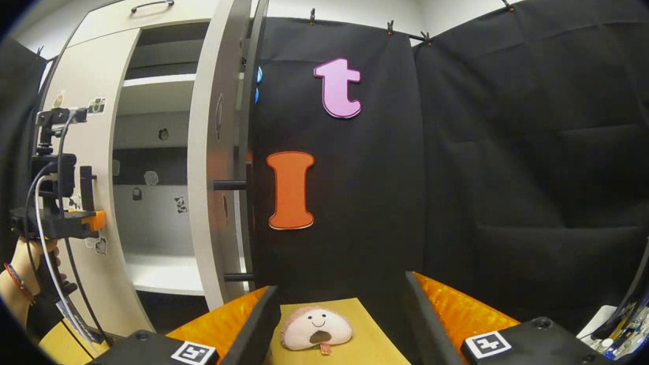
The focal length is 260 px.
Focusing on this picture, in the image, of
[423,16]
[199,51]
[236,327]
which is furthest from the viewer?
[423,16]

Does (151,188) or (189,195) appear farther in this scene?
(151,188)

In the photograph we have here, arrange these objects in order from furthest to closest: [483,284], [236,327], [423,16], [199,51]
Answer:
[423,16] > [483,284] > [199,51] > [236,327]

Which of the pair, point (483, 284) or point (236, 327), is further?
point (483, 284)

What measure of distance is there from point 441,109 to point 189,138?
101.3 centimetres

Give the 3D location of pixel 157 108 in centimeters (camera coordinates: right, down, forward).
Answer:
(-45.0, -22.1, 53.8)

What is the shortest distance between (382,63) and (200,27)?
0.779m

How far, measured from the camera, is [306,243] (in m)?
0.886

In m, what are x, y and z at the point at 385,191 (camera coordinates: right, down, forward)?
(0.234, 0.039, 0.951)

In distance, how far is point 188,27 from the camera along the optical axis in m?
0.383

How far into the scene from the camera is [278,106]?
0.837 metres

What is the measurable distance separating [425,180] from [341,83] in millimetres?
561

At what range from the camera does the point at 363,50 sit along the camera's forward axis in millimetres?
919

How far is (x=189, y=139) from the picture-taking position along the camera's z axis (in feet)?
0.560

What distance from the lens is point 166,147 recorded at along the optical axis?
62.8 cm

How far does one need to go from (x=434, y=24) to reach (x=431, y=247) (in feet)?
4.832

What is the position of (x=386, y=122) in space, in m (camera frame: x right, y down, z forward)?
(0.245, -0.269, 0.947)

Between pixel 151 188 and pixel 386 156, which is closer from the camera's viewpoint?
pixel 151 188

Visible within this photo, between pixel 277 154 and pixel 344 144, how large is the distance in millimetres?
247

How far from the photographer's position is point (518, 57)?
55.8 centimetres

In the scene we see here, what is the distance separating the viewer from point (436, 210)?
962mm

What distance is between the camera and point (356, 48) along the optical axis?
911mm

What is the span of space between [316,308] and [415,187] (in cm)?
65.5
